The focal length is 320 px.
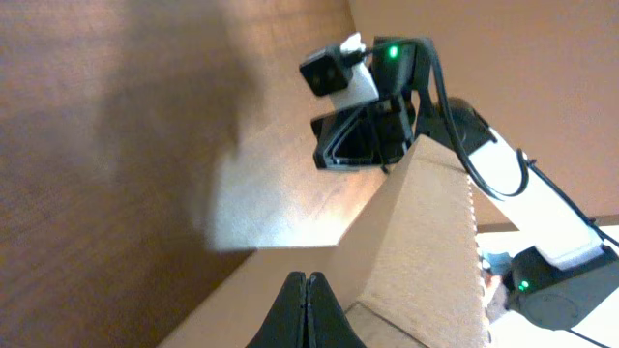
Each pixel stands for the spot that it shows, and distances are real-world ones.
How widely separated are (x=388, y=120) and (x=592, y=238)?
266mm

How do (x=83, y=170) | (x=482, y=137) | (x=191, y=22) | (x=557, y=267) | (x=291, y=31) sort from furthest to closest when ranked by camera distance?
(x=291, y=31) → (x=557, y=267) → (x=482, y=137) → (x=191, y=22) → (x=83, y=170)

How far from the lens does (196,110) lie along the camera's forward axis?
0.999ft

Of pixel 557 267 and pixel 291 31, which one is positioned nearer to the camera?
pixel 557 267

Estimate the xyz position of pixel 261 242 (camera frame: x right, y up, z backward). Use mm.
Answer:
(-58, -78, -367)

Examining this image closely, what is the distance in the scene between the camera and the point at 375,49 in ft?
1.153

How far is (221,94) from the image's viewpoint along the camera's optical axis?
1.115 feet

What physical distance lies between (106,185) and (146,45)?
4.88 inches

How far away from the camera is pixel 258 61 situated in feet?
1.346

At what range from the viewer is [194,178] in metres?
0.292

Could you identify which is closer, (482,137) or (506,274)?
(482,137)

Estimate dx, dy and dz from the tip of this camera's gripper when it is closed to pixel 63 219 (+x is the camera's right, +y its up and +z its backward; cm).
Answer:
(-15.5, 0.6, -10.0)

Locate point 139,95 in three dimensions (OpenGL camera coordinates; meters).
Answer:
(-0.139, 0.065, -0.253)

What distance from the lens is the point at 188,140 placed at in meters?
0.291

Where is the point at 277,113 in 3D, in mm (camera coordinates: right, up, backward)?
(-47, 85, -432)

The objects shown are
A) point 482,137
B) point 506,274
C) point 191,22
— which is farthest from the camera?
point 506,274

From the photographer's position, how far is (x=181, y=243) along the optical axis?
0.884 feet

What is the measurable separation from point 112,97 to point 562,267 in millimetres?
488

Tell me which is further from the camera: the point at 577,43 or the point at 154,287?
the point at 577,43

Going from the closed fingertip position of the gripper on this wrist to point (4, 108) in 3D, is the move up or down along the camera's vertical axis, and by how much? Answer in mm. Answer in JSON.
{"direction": "up", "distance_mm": 72}

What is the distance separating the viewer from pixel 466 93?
31.81 inches

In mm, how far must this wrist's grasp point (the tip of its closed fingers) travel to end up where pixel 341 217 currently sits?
497

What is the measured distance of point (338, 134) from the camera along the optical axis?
284 mm

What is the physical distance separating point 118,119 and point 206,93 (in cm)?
10.2

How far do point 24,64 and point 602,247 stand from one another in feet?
1.760

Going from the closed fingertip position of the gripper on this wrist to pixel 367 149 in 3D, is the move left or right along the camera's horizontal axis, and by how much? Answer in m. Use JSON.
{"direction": "right", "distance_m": 0.056}
